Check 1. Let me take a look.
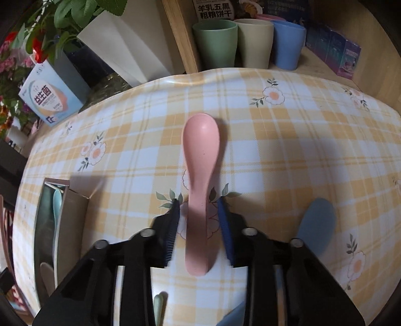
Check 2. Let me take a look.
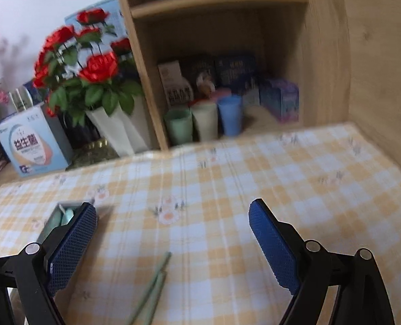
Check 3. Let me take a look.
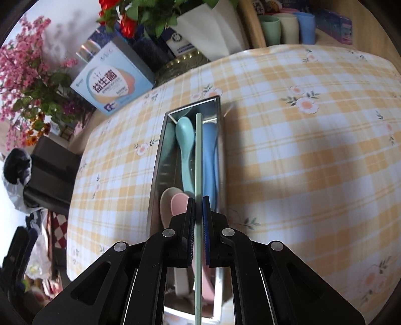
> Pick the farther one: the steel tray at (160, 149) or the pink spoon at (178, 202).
the steel tray
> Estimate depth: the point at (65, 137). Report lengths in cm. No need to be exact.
approximately 89 centimetres
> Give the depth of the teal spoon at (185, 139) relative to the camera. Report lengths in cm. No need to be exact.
approximately 24 centimetres
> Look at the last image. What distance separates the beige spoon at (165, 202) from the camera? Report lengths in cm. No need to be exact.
approximately 19 centimetres
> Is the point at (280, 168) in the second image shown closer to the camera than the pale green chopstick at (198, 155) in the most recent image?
no
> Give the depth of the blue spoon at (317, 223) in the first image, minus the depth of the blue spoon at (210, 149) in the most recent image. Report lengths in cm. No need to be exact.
-11 centimetres
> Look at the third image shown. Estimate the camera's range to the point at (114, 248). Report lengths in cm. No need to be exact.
approximately 6 centimetres
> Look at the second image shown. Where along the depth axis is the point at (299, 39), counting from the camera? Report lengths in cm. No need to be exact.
approximately 45 centimetres
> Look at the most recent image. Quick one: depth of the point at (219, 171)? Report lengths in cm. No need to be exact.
approximately 16 centimetres
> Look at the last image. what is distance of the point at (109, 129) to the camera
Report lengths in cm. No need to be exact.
approximately 43 centimetres
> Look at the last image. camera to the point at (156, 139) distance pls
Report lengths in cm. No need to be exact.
approximately 29 centimetres
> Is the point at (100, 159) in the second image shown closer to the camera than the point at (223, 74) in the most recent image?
no
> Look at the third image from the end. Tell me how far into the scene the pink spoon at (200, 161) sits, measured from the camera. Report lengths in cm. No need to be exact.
approximately 14 centimetres
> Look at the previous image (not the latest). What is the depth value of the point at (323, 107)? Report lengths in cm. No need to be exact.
approximately 48 centimetres
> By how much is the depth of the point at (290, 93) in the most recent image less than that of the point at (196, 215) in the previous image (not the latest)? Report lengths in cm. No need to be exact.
14 centimetres
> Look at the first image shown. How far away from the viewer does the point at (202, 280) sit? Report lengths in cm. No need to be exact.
approximately 10 centimetres
